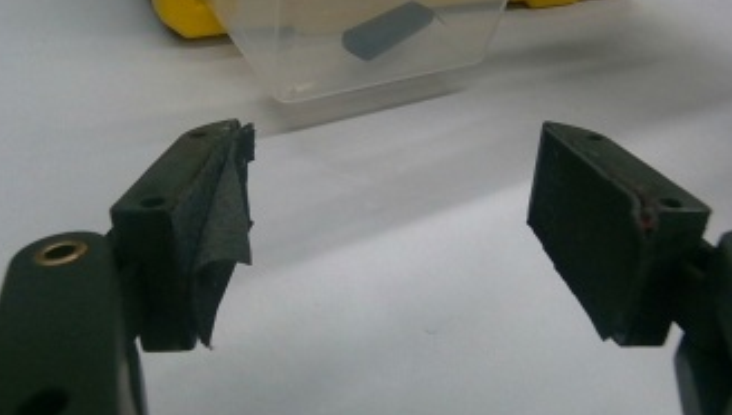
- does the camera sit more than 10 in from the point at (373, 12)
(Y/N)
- N
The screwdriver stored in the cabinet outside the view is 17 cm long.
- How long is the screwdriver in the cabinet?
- The screwdriver is 17 cm long.
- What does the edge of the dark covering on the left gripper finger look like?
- Ragged and peeling
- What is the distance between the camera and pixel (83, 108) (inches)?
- 8.0 in
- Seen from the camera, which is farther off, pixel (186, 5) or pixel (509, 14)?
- pixel (509, 14)
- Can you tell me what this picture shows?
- Two dark gripper fingers are spread open over a white surface, with a translucent plastic container holding a dark grey object and something yellow behind it.
